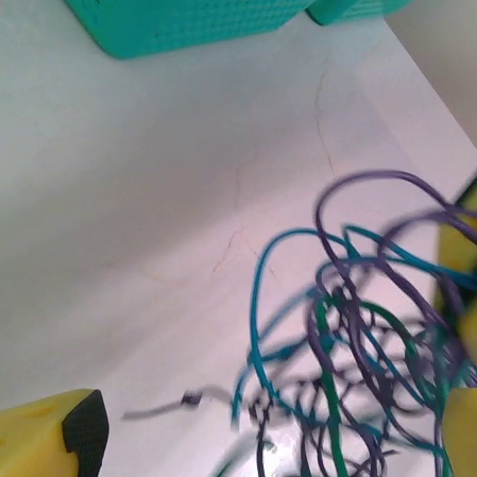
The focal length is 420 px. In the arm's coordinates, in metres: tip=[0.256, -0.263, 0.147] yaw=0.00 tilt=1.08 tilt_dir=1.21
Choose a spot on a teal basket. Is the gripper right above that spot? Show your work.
Teal basket: at (131, 29)
Going straight down, the gripper lands at: (113, 452)
Offset right in the picture ~ -0.042 m, ignoring height (the point only appears right of the landing spot because of the viewpoint)
Offset up in the picture ~ 0.222 m
Picture right, in the arm's axes = (cos(yaw), sin(yaw)) = (cos(0.00), sin(0.00)) = (1.000, 0.000)
Picture up, in the arm's axes = (-sin(yaw), cos(yaw)) = (0.000, 1.000)
Move = offset right * picture right + offset up * picture up = -0.042 * (1.000, 0.000) + 0.222 * (0.000, 1.000) = (-0.042, 0.222) m
Goal = tip + move = (0.256, -0.263) + (-0.042, 0.222) = (0.214, -0.041) m
Distance to move = sqrt((-0.042)**2 + 0.222**2) = 0.226 m
Lined up (within 0.02 m)? 0.226 >= 0.02, so no
